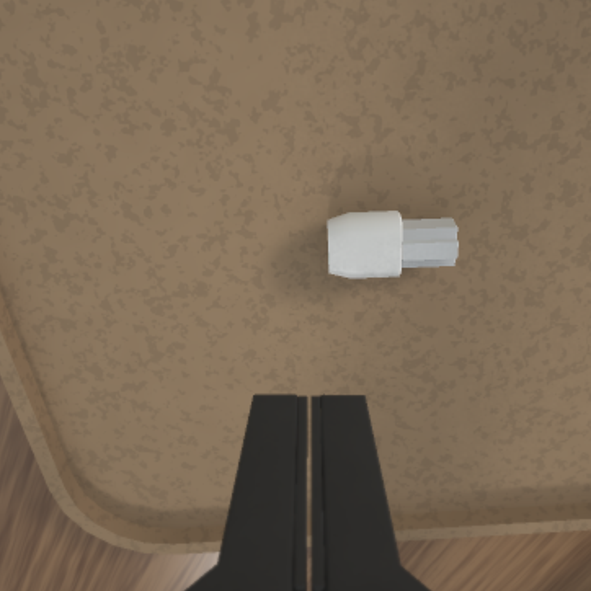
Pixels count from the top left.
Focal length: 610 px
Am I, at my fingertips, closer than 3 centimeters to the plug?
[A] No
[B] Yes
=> [A] No
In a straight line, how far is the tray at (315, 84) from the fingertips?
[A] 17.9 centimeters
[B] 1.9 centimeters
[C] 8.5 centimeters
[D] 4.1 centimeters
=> [C] 8.5 centimeters
